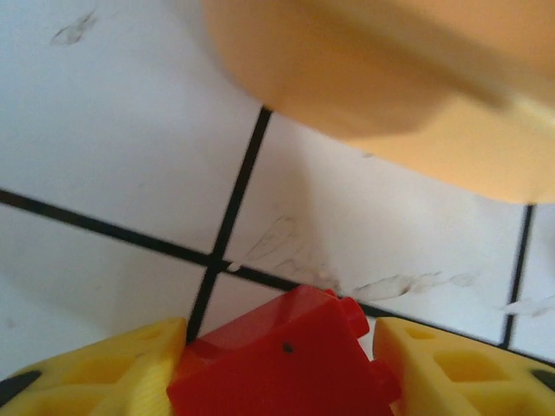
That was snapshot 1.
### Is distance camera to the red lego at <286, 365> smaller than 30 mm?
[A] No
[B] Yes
A

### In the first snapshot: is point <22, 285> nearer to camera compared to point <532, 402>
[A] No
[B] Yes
A

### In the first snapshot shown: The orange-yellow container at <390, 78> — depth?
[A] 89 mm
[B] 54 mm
B

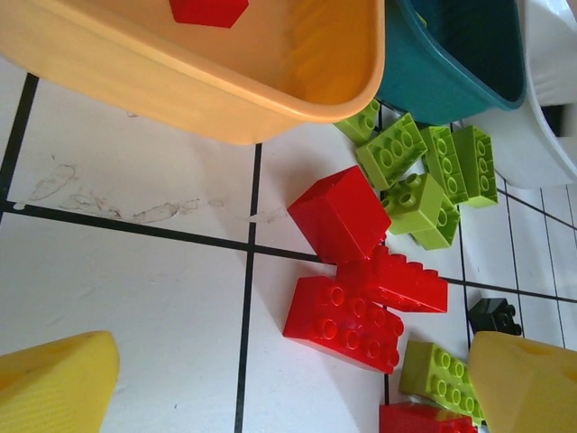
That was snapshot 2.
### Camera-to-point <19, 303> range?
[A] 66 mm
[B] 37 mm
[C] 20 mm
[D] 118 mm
D

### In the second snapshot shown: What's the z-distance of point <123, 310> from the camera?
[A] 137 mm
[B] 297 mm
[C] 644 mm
A

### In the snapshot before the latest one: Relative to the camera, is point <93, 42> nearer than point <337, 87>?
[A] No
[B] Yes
A

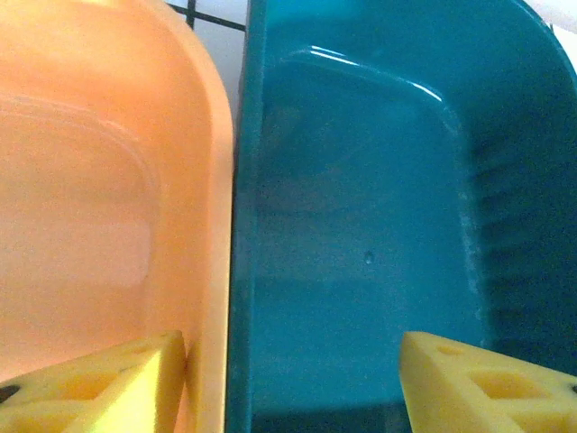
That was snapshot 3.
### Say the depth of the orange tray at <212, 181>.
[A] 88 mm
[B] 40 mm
A

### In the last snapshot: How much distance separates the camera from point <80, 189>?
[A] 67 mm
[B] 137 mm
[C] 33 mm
B

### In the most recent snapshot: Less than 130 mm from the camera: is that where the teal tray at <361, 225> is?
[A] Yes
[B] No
B

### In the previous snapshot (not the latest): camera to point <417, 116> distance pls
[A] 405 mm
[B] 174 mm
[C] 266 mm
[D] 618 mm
C

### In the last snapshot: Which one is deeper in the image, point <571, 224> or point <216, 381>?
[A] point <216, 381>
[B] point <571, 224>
B

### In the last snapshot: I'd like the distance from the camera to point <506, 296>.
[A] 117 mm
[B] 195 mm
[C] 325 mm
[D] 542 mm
B

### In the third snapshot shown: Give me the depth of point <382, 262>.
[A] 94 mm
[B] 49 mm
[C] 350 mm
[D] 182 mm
D

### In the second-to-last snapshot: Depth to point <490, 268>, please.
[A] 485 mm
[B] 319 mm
B

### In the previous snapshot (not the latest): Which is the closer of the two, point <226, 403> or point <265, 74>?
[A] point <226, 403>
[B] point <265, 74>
A

